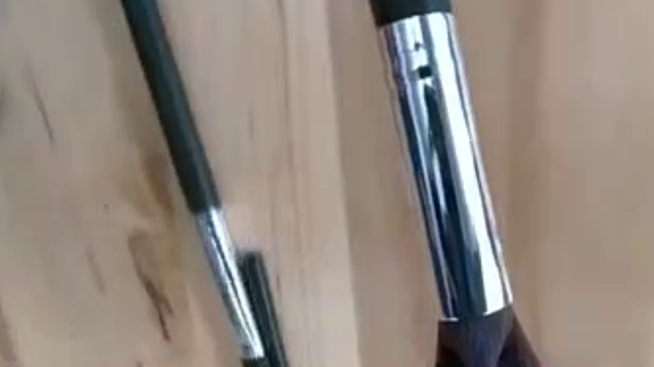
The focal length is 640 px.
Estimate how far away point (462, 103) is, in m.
0.10
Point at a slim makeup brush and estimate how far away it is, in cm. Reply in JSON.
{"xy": [460, 232], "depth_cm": 9.7}
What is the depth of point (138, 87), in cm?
15.6
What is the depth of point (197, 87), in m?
0.16
